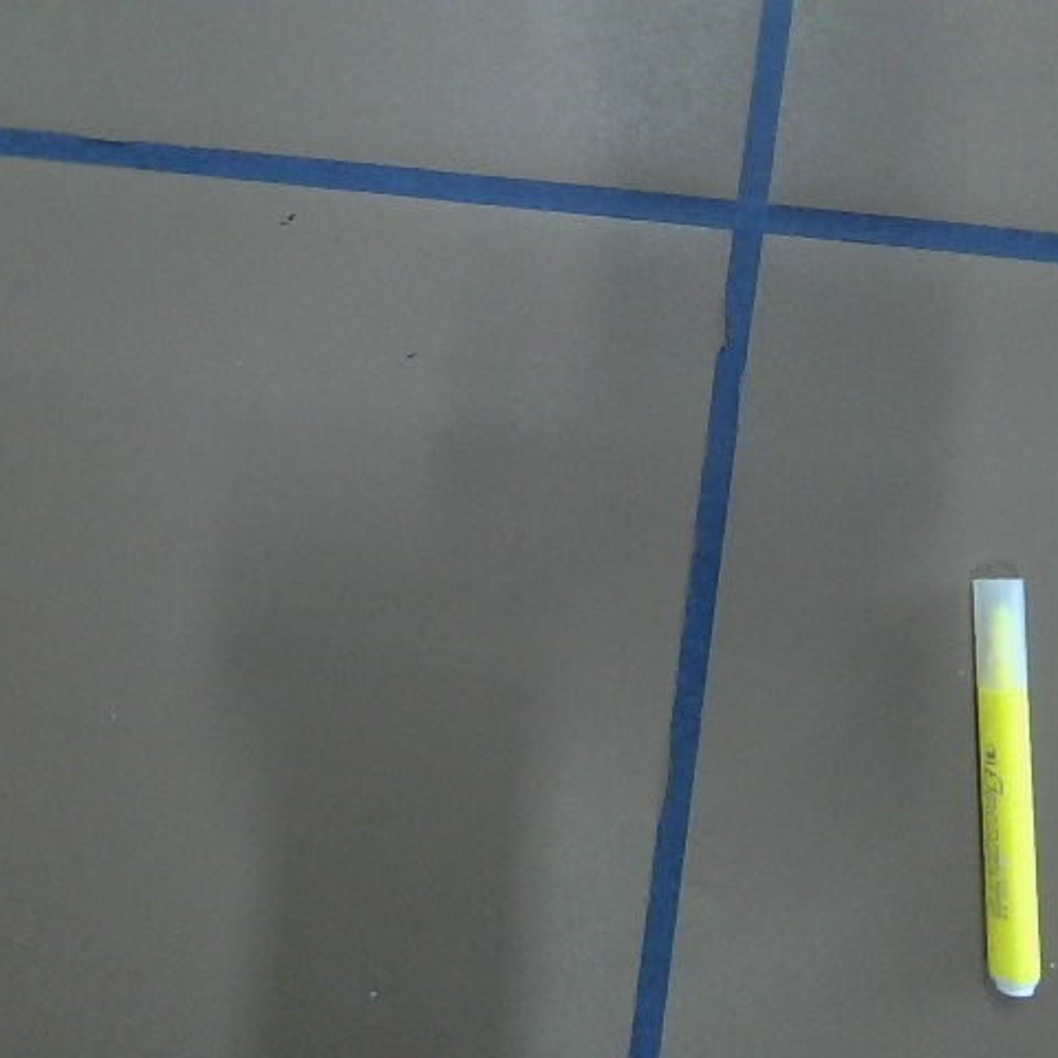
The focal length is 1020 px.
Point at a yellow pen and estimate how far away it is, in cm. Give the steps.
Pixel: (997, 596)
Opposite edges: (997, 578), (1015, 996)
Size in pixels = √((1015 − 997)² + (996 − 578)²) = 418 px
Physical size ≈ 13.6 cm
Distance from the camera = focal length × physical size ÷ size in pixels = 1020 × 13.6 ÷ 418 = 33.2 cm
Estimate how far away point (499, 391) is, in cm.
35.3
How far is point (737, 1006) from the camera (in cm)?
34.1
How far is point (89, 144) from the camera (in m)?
0.365
